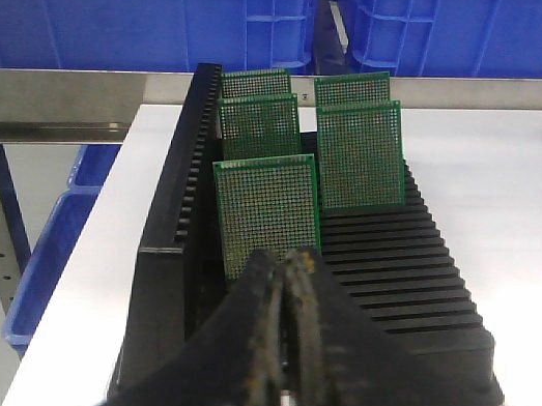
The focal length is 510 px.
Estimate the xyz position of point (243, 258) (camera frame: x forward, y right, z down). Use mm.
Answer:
(316, -17, 34)

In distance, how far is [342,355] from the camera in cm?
7.4

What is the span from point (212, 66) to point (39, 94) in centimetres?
25.9

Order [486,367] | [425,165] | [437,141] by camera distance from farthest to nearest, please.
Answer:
[437,141] > [425,165] > [486,367]

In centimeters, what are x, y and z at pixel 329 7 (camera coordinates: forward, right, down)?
(70.7, 8.3, -27.8)

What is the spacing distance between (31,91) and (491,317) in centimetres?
51.4

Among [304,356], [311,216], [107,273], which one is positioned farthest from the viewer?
[107,273]

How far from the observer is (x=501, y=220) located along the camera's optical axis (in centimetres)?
41.3

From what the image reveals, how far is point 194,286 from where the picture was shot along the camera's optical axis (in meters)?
0.273

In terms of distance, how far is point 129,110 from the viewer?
59.0 centimetres

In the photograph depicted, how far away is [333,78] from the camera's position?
395 millimetres

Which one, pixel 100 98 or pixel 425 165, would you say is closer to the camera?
pixel 425 165

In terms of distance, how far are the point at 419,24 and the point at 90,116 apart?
38.6 cm

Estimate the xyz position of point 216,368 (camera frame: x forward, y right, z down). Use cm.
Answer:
(7.1, -0.7, 2.2)

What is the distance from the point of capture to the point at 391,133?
356 millimetres

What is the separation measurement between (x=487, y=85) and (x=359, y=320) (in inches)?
22.36

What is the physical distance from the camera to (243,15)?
522 millimetres

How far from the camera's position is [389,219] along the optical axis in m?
0.353

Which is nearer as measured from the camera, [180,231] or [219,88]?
[180,231]

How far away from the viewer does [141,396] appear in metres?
0.063

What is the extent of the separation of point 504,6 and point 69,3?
0.451 meters

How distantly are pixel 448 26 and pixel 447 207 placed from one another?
0.752 feet
